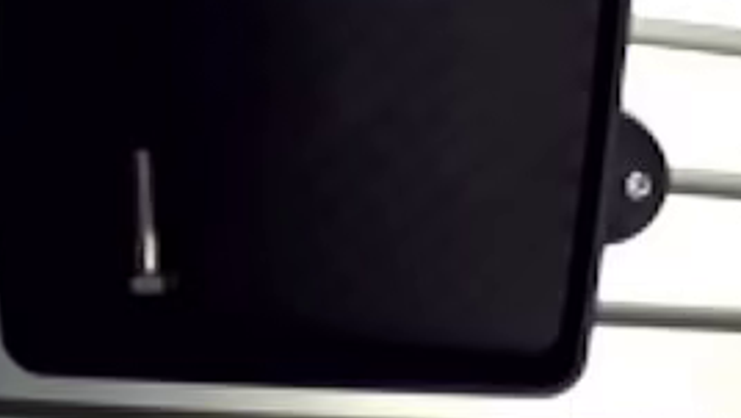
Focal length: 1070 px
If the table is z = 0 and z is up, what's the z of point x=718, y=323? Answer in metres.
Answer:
~0.000 m
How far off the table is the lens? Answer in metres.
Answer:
~0.338 m
